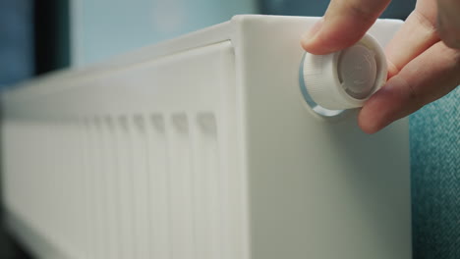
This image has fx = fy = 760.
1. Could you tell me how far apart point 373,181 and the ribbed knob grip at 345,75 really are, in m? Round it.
0.06 m
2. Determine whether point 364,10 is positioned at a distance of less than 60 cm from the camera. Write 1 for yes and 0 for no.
1
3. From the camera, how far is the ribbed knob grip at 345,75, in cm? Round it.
34 cm
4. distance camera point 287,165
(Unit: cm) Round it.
35 cm
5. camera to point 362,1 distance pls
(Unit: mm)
312 mm
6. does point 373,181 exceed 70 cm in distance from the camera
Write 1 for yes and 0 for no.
0
